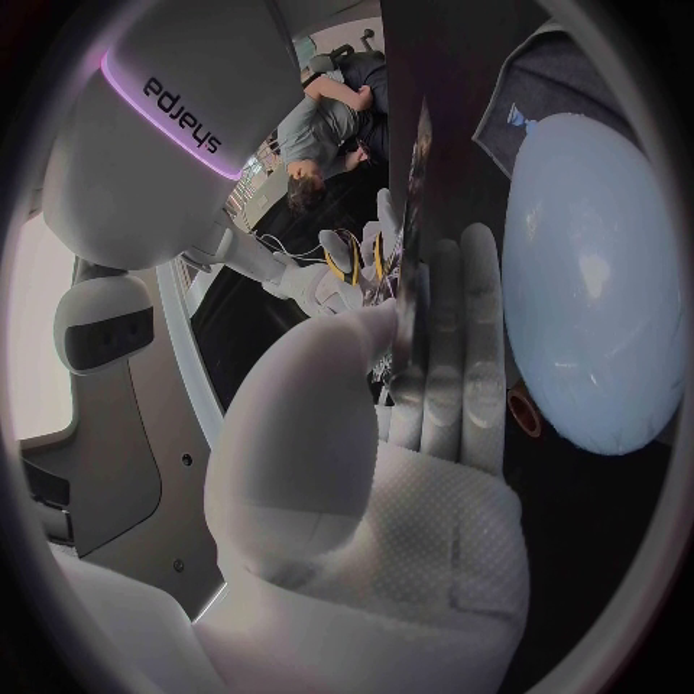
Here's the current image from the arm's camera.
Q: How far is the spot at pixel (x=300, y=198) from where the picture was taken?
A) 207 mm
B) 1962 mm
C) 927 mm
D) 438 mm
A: C
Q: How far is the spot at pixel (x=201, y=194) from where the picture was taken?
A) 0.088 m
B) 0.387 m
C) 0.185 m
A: C
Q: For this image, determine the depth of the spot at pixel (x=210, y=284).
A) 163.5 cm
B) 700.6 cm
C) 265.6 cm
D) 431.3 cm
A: A
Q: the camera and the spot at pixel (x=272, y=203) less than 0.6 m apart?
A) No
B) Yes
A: A
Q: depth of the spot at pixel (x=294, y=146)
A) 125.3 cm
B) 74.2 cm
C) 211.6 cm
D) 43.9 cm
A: B
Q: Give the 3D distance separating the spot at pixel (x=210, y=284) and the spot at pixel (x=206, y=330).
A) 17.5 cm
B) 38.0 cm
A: B
